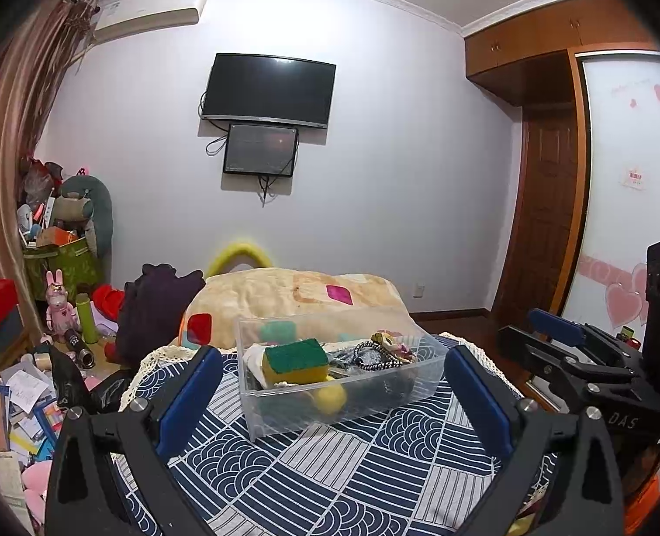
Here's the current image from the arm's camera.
* **larger camera distance pixel (198, 310) or pixel (506, 288):** pixel (506, 288)
* **more distant: pixel (215, 243) or pixel (466, 469):** pixel (215, 243)
* **the blue patterned cloth at (334, 478) depth (m):** 0.20
